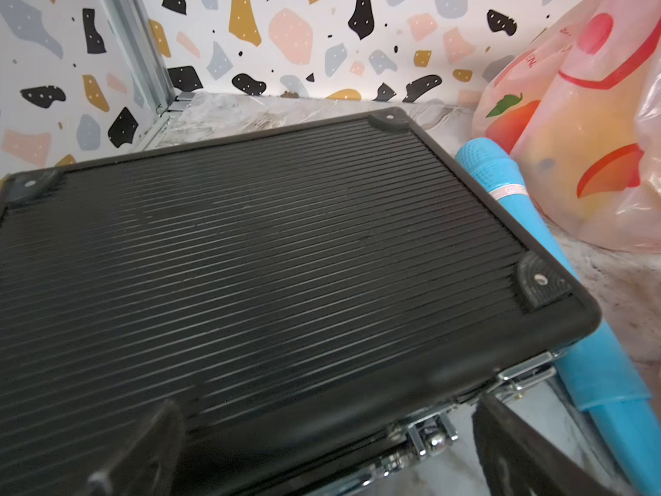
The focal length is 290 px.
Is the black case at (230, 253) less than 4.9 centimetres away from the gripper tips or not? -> No
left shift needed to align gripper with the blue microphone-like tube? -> No
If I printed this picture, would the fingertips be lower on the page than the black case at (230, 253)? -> Yes.
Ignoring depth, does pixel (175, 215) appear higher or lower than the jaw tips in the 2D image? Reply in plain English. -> In the 2D image, pixel (175, 215) appears higher than the jaw tips.
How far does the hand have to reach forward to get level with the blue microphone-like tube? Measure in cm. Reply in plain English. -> Around 4.4 centimetres forward.
